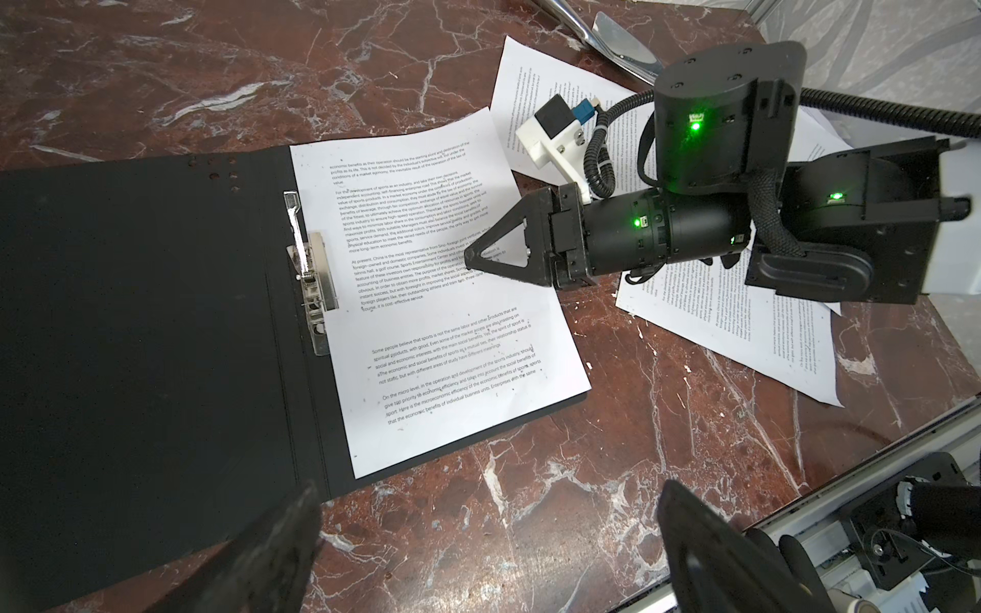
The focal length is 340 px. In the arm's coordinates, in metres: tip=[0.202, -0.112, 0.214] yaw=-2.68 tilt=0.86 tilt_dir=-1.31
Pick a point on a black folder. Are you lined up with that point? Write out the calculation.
Black folder: at (132, 318)
Going straight down, the gripper lands at: (426, 468)
Error right in the picture ≈ -0.231 m
Error up in the picture ≈ 0.103 m
Picture right, in the arm's axes = (cos(yaw), sin(yaw)) = (cos(-2.68), sin(-2.68)) = (-0.895, -0.445)
Picture up, in the arm's axes = (-sin(yaw), cos(yaw)) = (0.445, -0.895)
Move = error right × picture right + error up × picture up = -0.231 × (-0.895, -0.445) + 0.103 × (0.445, -0.895) = (0.253, 0.011) m
New position = tip + move = (0.202, -0.112) + (0.253, 0.011) = (0.455, -0.101) m
Distance to move = √(0.253² + 0.011²) = 0.253 m
Lined up (within 0.02 m)? 0.253 ≥ 0.02, so no
